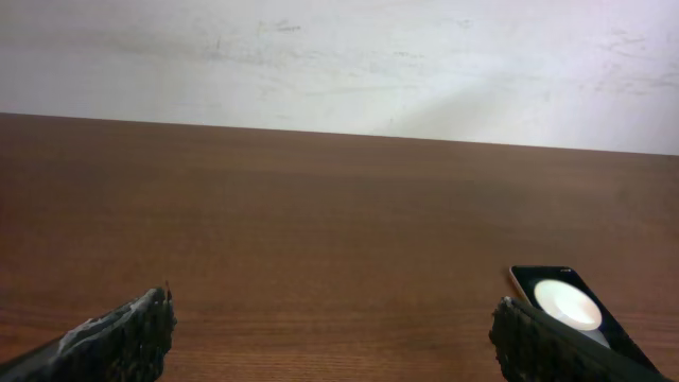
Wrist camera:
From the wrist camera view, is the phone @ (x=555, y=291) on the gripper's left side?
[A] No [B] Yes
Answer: A
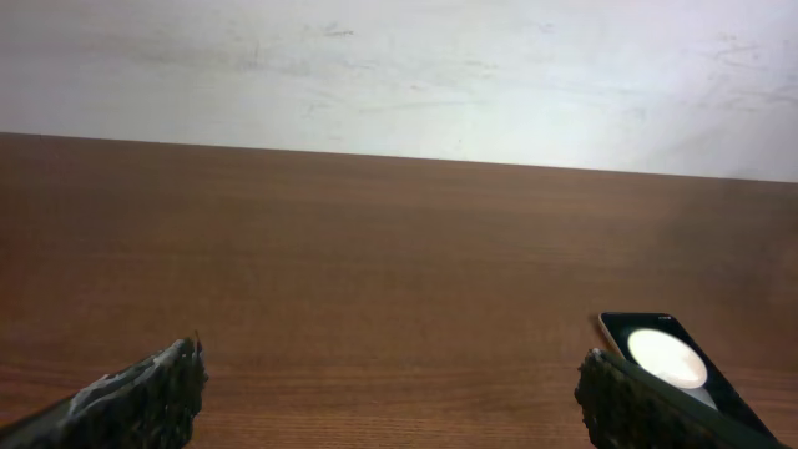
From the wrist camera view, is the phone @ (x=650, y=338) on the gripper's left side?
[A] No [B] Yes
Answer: A
